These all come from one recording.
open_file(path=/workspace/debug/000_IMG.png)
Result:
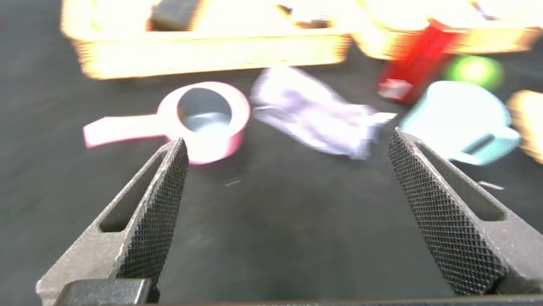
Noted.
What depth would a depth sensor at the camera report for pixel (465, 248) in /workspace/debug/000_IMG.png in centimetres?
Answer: 7.8
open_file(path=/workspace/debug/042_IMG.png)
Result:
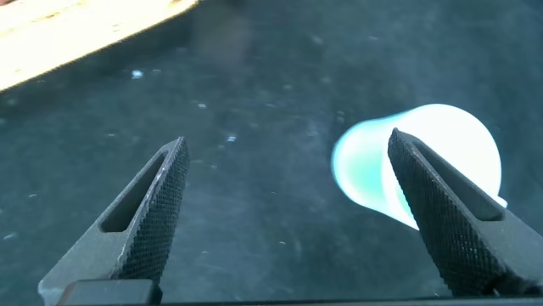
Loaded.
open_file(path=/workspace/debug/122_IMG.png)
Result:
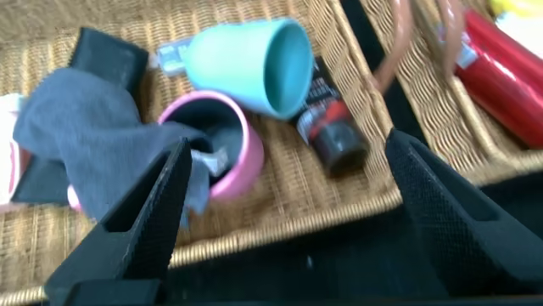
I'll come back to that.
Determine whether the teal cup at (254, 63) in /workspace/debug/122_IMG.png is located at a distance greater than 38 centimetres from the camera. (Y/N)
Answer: N
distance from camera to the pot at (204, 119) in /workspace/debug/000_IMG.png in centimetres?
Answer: 37.1
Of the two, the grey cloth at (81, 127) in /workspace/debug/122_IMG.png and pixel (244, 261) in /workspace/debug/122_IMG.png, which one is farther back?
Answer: pixel (244, 261) in /workspace/debug/122_IMG.png
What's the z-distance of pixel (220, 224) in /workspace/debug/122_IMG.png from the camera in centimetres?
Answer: 25.1
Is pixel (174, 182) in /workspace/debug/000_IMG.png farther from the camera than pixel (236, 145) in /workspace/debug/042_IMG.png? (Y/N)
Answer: N
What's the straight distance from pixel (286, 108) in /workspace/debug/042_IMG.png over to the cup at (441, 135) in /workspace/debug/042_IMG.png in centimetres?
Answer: 11.8
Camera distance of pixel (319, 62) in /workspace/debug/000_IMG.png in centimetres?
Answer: 46.8
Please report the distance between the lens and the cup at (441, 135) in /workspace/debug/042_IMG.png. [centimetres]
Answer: 16.5
